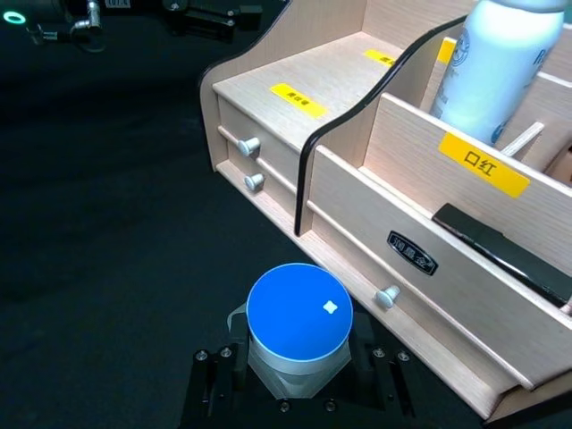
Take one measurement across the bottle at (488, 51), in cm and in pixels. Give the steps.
True size ≈ 4.2 cm
Edge pixels: (461, 36), (533, 76)
Apparent size = √((533 − 461)² + (76 − 36)²) = 82 px
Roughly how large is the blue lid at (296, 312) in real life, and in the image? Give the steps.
True size ≈ 5.4 cm
Edge pixels: (247, 312), (352, 312)
Apparent size = 352 − 247 = 105 px
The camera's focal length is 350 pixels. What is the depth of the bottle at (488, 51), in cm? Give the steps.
Depth = focal length × true size ÷ apparent size = 350 × 4.2 ÷ 82 = 17.9 cm
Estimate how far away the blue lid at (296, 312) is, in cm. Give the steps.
Depth = focal length × true size ÷ apparent size = 350 × 5.4 ÷ 105 = 18.0 cm
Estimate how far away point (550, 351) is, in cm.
14.9
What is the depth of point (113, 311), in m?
0.23
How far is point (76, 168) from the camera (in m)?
0.32
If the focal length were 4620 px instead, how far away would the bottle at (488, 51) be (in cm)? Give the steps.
Depth = focal length × true size ÷ apparent size = 4620 × 4.2 ÷ 82 = 236.6 cm
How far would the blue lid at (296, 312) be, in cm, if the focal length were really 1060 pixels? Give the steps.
Depth = focal length × true size ÷ apparent size = 1060 × 5.4 ÷ 105 = 54.5 cm
